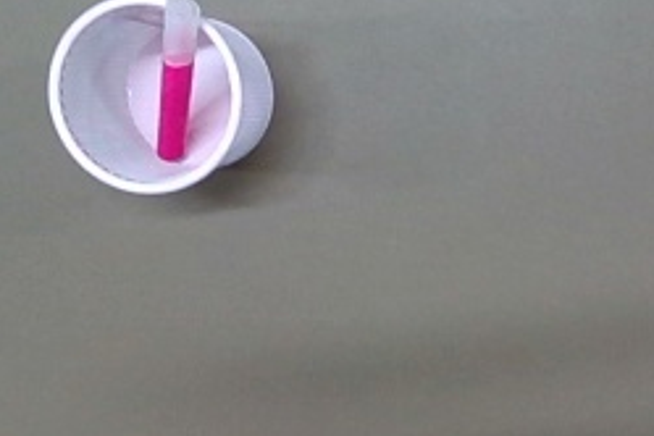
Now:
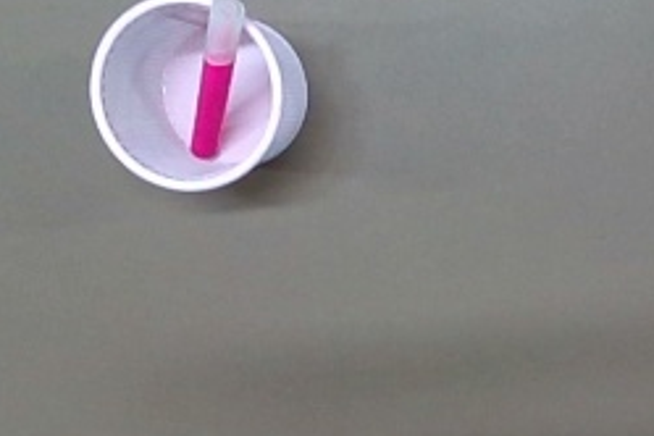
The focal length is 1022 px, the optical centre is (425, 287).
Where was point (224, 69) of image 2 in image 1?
[184, 70]
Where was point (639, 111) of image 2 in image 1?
[607, 101]
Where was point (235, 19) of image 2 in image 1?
[190, 20]
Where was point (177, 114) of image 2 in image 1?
[142, 116]
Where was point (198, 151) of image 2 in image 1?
[163, 153]
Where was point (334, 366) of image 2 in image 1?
[309, 366]
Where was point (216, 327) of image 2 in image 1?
[189, 330]
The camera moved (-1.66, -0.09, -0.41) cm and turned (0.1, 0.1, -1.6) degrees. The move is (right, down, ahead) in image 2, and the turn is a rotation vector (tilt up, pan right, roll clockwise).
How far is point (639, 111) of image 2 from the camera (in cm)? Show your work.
Same point in image 1: (607, 101)
Lens distortion: small
Corrected for the turn = (607, 101) rotated by (-0.1, -0.1, 1.6) degrees = (610, 108)
Disparity in x = 610 − 639 = -29 px
Pixels from centre = 610 − 425 = 185 px
Depth = (focal length × move right − pixels from centre × move ahead) ÷ disparity = (1022 × (-1.66) − 185 × (-0.41)) ÷ (-29) = (-1696.52 − (-75.85)) ÷ (-29) = -1620.67 ÷ (-29) = 55.9 cm
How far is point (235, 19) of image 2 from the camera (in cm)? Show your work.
Same point in image 1: (190, 20)
Lens distortion: small
Corrected for the turn = (190, 20) rotated by (-0.1, -0.1, 1.6) degrees = (196, 15)
Disparity in x = 196 − 235 = -39 px
Pixels from centre = 196 − 425 = -229 px
Depth = (focal length × move right − pixels from centre × move ahead) ÷ disparity = (1022 × (-1.66) − (-229) × (-0.41)) ÷ (-39) = (-1696.52 − 93.89) ÷ (-39) = -1790.41 ÷ (-39) = 45.9 cm
